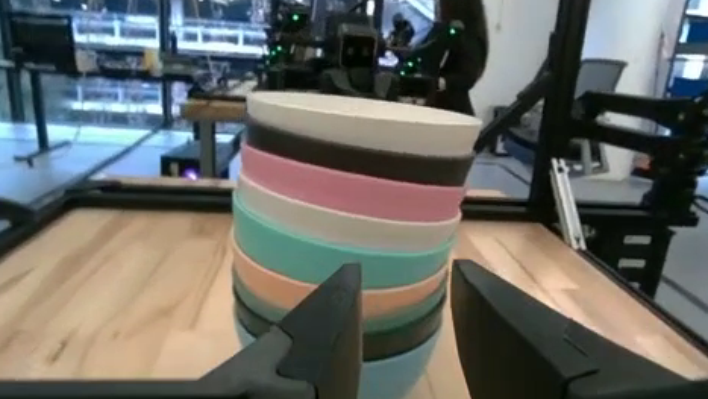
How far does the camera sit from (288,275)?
0.27m

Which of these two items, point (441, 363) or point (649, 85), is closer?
point (441, 363)

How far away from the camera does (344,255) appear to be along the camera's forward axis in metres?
0.25

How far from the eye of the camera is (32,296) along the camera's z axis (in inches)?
19.08

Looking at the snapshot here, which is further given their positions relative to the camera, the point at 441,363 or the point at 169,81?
the point at 169,81

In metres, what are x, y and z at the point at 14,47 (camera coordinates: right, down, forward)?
(-2.989, -1.335, 4.308)

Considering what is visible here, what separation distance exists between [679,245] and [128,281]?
143.80 inches

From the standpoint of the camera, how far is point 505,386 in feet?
0.25

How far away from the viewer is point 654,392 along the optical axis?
0.04 metres

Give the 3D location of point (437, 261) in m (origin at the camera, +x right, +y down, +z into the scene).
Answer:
(0.047, 0.035, 0.276)

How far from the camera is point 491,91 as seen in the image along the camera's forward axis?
507.5 centimetres

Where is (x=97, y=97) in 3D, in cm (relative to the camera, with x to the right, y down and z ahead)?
(-251.0, -99.6, 480.8)

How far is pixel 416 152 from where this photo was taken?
240 millimetres

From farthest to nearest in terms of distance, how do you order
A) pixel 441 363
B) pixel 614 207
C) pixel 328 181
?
pixel 614 207
pixel 441 363
pixel 328 181

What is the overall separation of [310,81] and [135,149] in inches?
170.59

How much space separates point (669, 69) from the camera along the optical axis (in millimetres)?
4213

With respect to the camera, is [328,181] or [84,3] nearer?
[328,181]

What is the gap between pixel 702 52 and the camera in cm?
436.4

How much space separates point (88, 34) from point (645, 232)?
508.5cm

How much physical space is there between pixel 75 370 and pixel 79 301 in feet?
0.39

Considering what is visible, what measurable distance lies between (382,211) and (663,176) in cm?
76.8

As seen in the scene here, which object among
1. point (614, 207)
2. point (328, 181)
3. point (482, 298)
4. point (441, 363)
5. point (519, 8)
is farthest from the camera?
point (519, 8)

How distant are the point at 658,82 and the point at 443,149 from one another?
4905 millimetres
